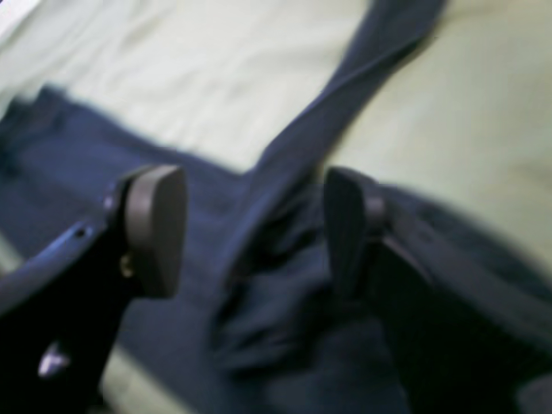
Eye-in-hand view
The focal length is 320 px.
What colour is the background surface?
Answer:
Pale cream
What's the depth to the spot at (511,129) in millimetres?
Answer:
Around 235 millimeters.
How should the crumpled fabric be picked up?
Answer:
Pinch a raised fold and lift gently
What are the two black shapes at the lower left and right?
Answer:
They are the two fingers of the gripper.
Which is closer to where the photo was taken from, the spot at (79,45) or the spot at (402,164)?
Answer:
The spot at (402,164).
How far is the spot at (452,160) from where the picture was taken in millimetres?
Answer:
Around 236 millimeters.
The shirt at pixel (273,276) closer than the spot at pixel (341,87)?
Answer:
Yep.
